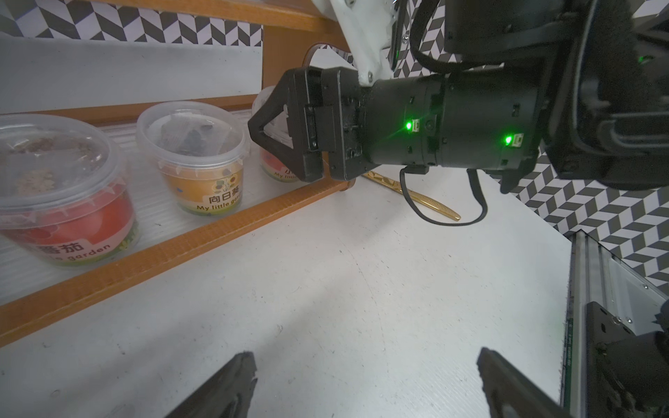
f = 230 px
Question: Which one's nearer, point column 309, row 260 or the gold utensil at column 436, row 206?
A) the gold utensil at column 436, row 206 B) point column 309, row 260
Answer: B) point column 309, row 260

Question: How far is the seed container at column 270, row 168 from me, looking through this camera?
A) 477 millimeters B) 148 millimeters C) 83 millimeters D) 266 millimeters
Answer: D) 266 millimeters

Question: Estimate how far from the lens point column 381, row 14 is.
A) 103 millimeters B) 173 millimeters
Answer: B) 173 millimeters

